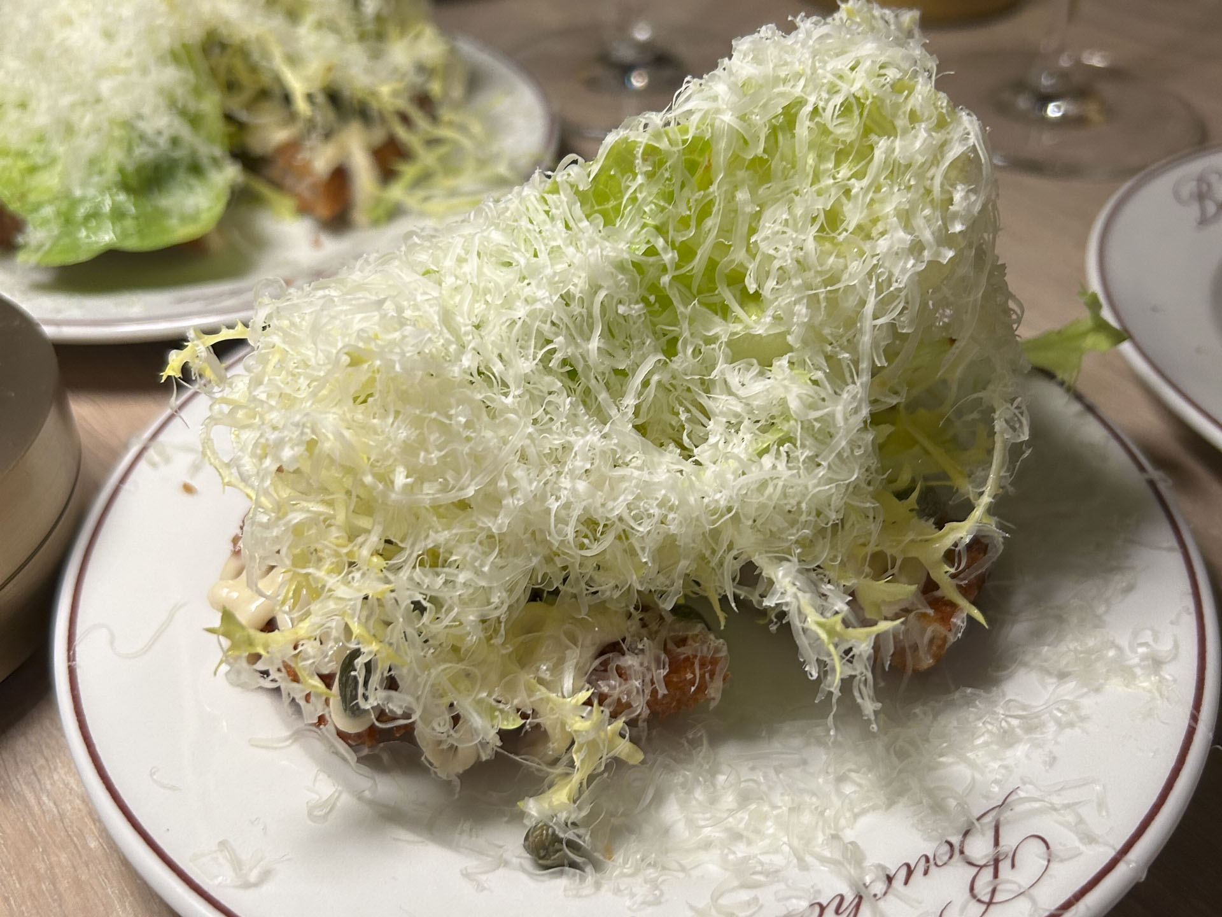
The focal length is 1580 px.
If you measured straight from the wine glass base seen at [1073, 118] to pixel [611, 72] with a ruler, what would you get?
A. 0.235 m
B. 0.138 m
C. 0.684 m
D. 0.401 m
B
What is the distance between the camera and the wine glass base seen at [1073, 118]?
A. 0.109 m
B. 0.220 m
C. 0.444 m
C
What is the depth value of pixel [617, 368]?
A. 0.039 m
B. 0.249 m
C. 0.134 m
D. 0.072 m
B
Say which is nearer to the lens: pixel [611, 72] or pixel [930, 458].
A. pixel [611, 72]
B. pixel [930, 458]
B
